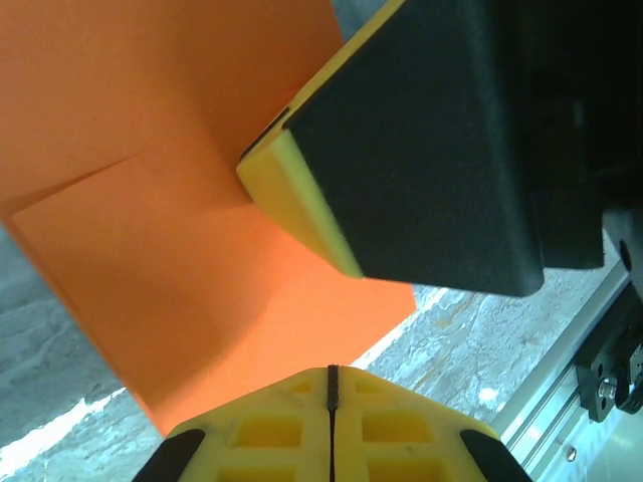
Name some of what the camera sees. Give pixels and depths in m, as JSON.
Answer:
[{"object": "paper", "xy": [181, 251], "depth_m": 0.100}]

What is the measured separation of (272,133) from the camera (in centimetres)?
8.1

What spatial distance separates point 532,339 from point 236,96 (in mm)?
201

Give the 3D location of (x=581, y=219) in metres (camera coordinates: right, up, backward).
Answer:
(0.044, 0.004, -0.068)

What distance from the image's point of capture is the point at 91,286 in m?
0.091

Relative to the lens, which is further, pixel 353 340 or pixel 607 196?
pixel 353 340

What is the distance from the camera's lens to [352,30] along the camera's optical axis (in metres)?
0.115

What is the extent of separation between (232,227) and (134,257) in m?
0.026

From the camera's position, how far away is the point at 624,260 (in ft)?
0.236

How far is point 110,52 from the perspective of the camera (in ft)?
0.275

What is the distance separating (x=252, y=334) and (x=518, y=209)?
82 millimetres

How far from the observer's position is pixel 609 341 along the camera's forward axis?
0.834 feet

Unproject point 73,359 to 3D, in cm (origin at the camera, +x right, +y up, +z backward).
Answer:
(-5.9, -2.8, -9.2)

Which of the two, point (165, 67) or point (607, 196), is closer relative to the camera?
point (607, 196)

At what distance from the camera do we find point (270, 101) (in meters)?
0.106

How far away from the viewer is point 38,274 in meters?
0.085

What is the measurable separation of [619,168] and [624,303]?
0.873 feet
